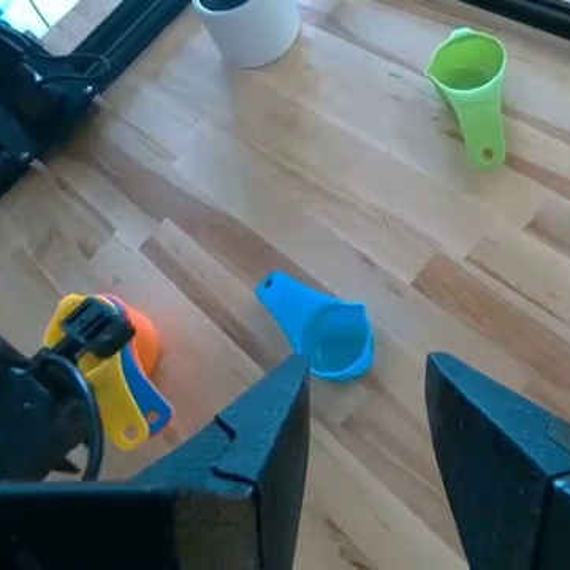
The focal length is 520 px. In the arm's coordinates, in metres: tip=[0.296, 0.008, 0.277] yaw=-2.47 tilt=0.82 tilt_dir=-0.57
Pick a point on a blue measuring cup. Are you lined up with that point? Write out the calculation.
Blue measuring cup: pixel (323, 323)
Where the gripper would land if lowered straight down: (474, 468)
Error right in the image ≈ -0.103 m
Error up in the image ≈ 0.110 m
Image right, in the arm's axes = (cos(yaw), sin(yaw)) = (cos(-2.47), sin(-2.47)) = (-0.783, -0.622)
Image up, in the arm's axes = (-sin(yaw), cos(yaw)) = (0.622, -0.783)
Move = error right × image right + error up × image up = -0.103 × (-0.783, -0.622) + 0.110 × (0.622, -0.783) = (0.149, -0.022) m
New position = tip + move = (0.296, 0.008) + (0.149, -0.022) = (0.445, -0.014) m
Length of the move = √(0.149² + (-0.022)²) = 0.151 m
Lined up (within 0.02 m)? 0.151 ≥ 0.02, so no
